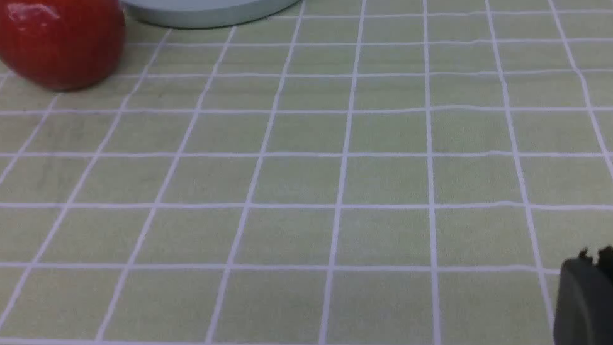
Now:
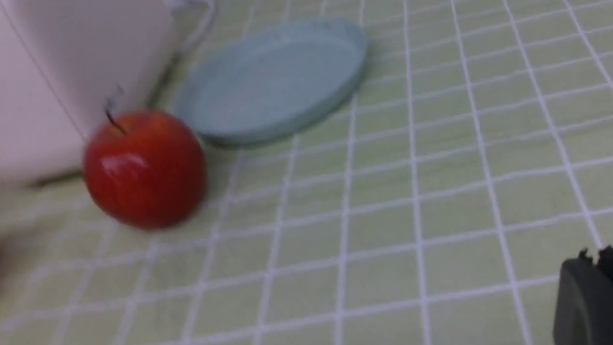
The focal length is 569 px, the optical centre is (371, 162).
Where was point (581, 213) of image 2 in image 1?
[511, 152]
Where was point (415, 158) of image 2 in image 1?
[356, 74]
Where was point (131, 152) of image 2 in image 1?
[43, 0]
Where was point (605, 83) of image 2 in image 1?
[558, 38]
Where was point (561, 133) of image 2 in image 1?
[506, 77]
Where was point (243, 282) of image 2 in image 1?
[147, 161]
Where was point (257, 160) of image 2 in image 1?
[186, 43]
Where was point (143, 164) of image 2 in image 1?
[54, 15]
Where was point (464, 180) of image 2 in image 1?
[402, 102]
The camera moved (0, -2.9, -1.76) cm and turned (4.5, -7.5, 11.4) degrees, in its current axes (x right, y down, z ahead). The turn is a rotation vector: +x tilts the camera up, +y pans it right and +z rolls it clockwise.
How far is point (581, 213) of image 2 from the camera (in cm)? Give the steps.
Same point in image 1: (511, 152)
Lens distortion: small
Corrected for the turn = (511, 152) rotated by (-4.5, 7.5, -11.4) degrees = (592, 161)
Shift in y = 161 − 213 = -52 px
Pixels from centre = 161 − 162 = -1 px
Depth = (focal length × move down − pixels from centre × move ahead) ÷ shift = (569 × (-2.9) − (-1) × (-1.76)) ÷ (-52) = (-1650.1 − 1.76) ÷ (-52) = -1651.86 ÷ (-52) = 31.8 cm
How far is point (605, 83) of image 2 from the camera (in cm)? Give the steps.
Same point in image 1: (558, 38)
Lens distortion: small
Corrected for the turn = (558, 38) rotated by (-4.5, 7.5, -11.4) degrees = (615, 36)
Shift in y = 36 − 83 = -47 px
Pixels from centre = 36 − 162 = -126 px
Depth = (focal length × move down − pixels from centre × move ahead) ÷ shift = (569 × (-2.9) − (-126) × (-1.76)) ÷ (-47) = (-1650.1 − 221.76) ÷ (-47) = -1871.86 ÷ (-47) = 39.8 cm
